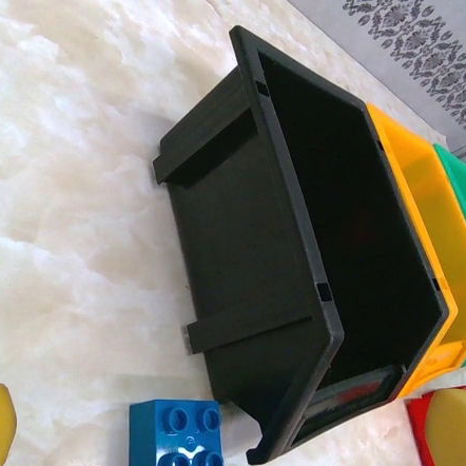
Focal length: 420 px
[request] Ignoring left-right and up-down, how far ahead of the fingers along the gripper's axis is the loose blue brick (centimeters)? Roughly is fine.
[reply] 4
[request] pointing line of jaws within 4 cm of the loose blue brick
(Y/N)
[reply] N.
